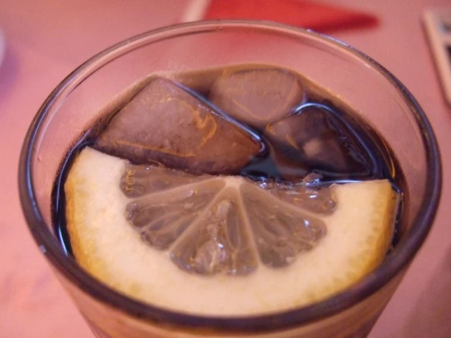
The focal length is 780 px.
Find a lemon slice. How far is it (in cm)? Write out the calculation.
Pixel: (221, 235)
Edges: (67, 223), (387, 248)
Apparent span = sqrt((387 - 67)**2 + (248 - 223)**2) = 321 px
Actual span ~ 6.0 cm
Depth = focal length * actual span / apparent span = 780 * 6.0 / 321 = 14.6 cm
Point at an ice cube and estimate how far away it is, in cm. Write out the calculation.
Pixel: (176, 132)
Edges: (111, 119), (260, 148)
Apparent span = sqrt((260 - 111)**2 + (148 - 119)**2) = 152 px
Actual span ~ 3.4 cm
Depth = focal length * actual span / apparent span = 780 * 3.4 / 152 = 17.4 cm
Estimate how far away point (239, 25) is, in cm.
17.8
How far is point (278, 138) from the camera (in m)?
0.18
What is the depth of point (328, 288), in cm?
13.4
